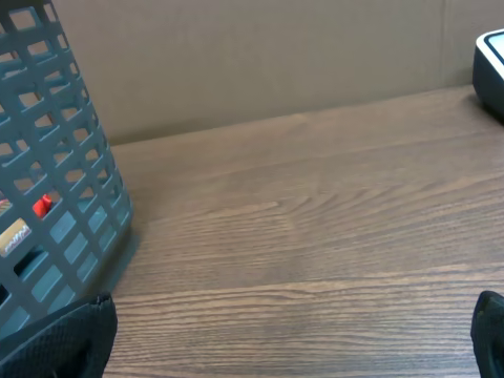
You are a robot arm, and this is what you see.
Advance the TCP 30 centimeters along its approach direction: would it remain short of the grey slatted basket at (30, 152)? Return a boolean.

False

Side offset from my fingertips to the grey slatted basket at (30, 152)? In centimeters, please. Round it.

18 centimeters to the left to line up with the grey slatted basket at (30, 152).

